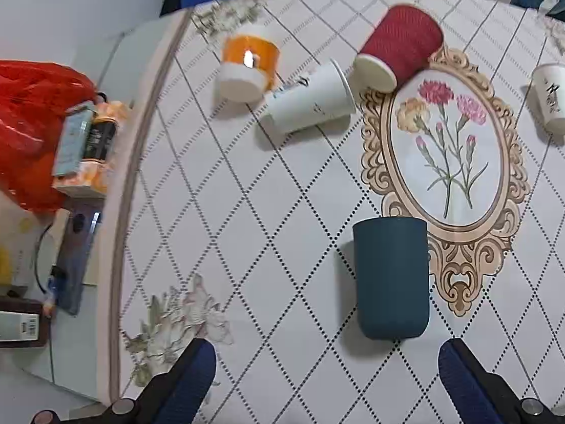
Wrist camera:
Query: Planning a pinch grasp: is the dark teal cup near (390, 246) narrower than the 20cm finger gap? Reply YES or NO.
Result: YES
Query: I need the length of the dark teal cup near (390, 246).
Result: 10.6cm
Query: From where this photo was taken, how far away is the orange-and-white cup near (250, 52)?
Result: 30.8cm
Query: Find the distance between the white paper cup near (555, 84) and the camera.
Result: 29.2cm
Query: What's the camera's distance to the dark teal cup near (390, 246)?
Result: 26.1cm
